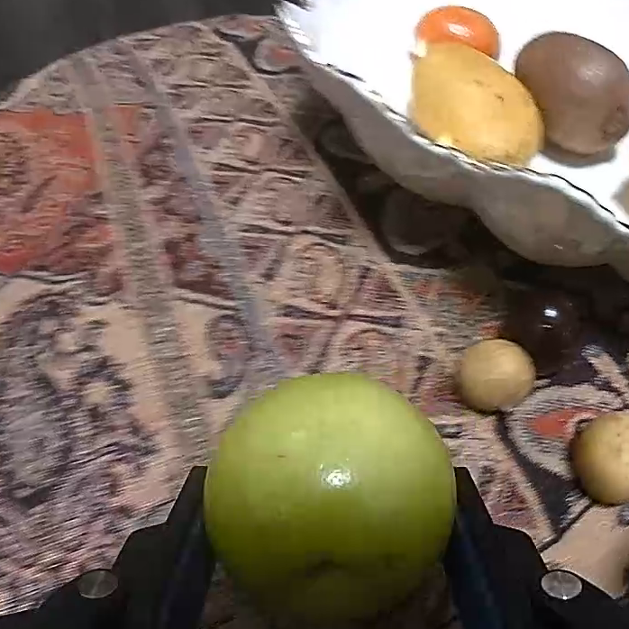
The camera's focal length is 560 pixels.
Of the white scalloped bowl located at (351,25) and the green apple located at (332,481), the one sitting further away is the white scalloped bowl.
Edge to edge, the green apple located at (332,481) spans 4.4 centimetres.
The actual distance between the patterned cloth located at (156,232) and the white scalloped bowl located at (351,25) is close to 13.5 centimetres.
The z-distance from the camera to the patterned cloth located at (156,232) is 20.5 centimetres.
